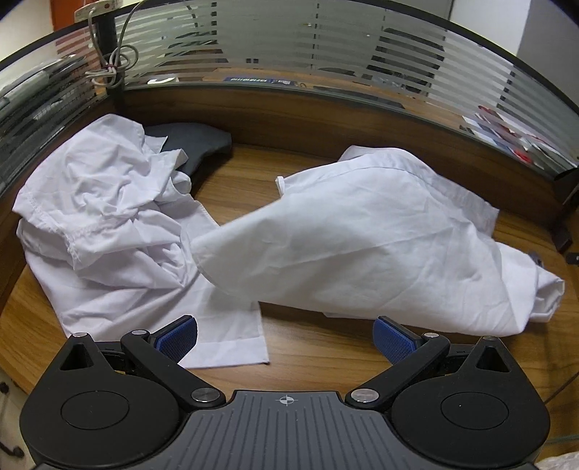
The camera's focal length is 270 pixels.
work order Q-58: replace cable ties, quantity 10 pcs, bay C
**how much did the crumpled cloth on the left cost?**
can't tell from the photo

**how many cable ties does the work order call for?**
10 pcs

**Which sits closer to the camera, the wooden desk seen at (318,347) or the spot seen at (195,145), in this frame?**
The wooden desk is the nearer one.

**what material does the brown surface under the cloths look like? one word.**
wood

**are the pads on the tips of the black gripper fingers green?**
no, the pads on the gripper fingers are blue.

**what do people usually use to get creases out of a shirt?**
an iron or a steamer

